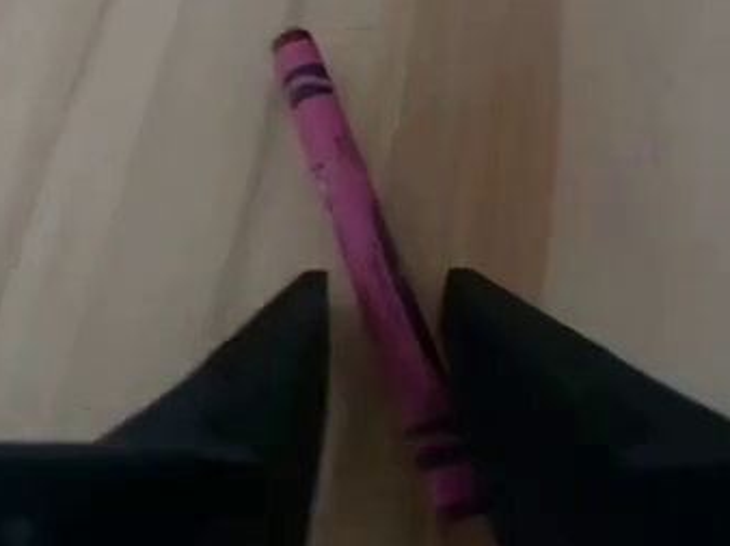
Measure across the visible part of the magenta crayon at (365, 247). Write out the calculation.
Physical span: about 7.5 cm
Opposite edges: (284, 34), (467, 514)
Span in pixels = sqrt((467 - 284)^2 + (514 - 34)^2) = 514 px
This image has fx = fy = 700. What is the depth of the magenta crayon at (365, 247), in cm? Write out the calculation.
Distance = focal length * physical span / span in pixels = 700 * 7.5 / 514 = 10.2 cm
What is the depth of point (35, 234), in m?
0.107
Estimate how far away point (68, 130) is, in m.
0.117
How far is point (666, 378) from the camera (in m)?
0.094
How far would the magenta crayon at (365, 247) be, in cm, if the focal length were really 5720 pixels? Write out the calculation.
Distance = focal length * physical span / span in pixels = 5720 * 7.5 / 514 = 83.5 cm
